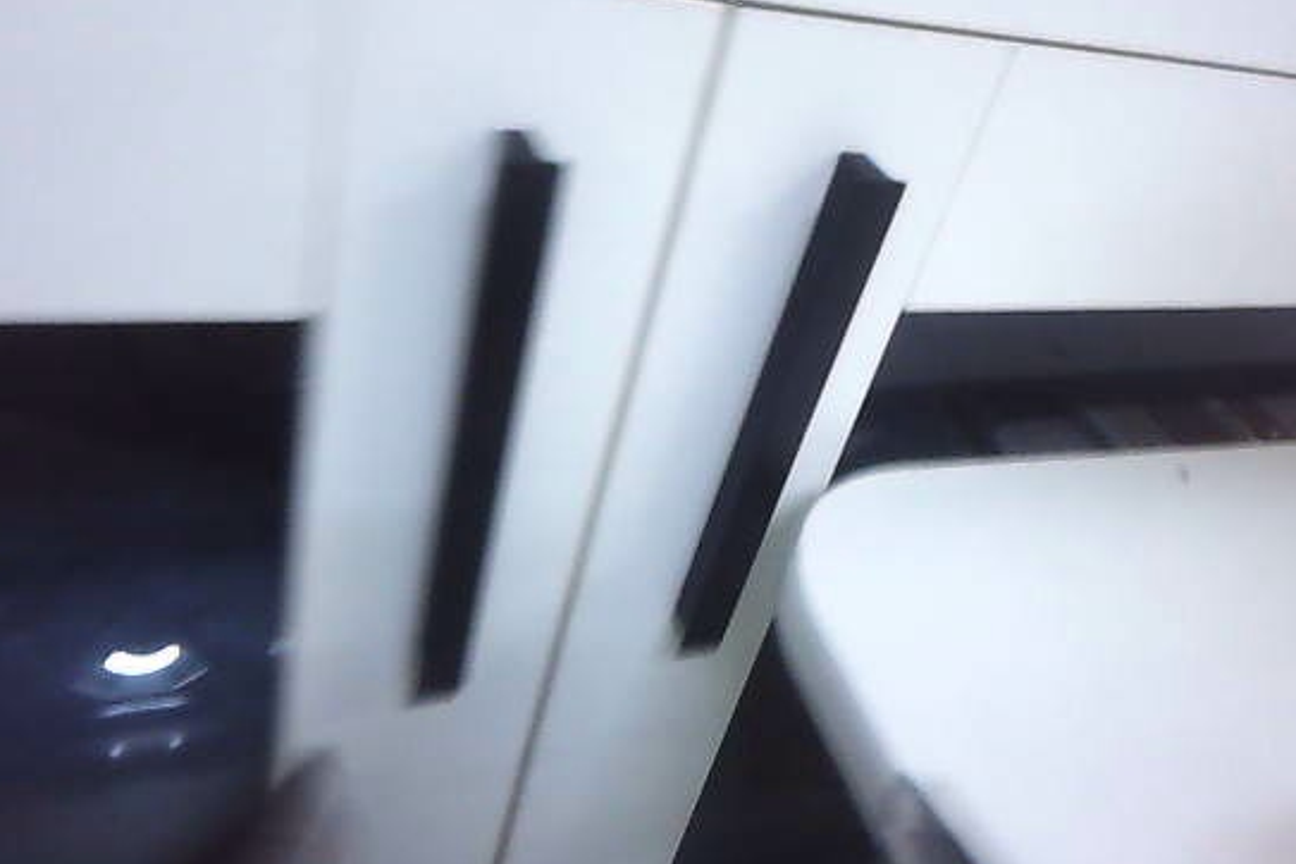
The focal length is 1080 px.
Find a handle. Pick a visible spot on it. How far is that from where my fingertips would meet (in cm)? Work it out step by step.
Where the fingertips would meet: pixel (599, 792), depth ≈ 9.5 cm
Handle: pixel (862, 199), depth ≈ 22.4 cm
Ahead = object depth - fingertip depth = 22.4 - 9.5 = 12.9 cm
Right of the fingertips ≈ 4.2 cm
Down from the fingertips ≈ -7.1 cm
Total distance = √(ahead² + right² + down²) = √(12.9² + 4.2² + (-7.1)²) = 15.3 cm
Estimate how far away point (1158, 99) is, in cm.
26.1
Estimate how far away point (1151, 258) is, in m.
0.297
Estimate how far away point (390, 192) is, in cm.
19.7
